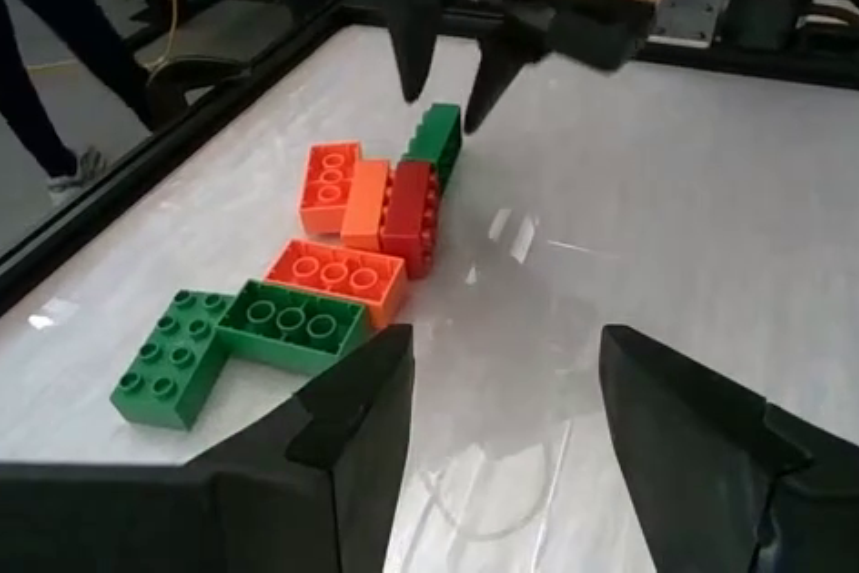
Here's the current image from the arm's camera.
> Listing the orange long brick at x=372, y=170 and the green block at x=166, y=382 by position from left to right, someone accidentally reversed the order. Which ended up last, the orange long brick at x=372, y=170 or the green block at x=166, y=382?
The green block
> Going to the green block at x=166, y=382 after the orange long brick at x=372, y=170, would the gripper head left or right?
Left
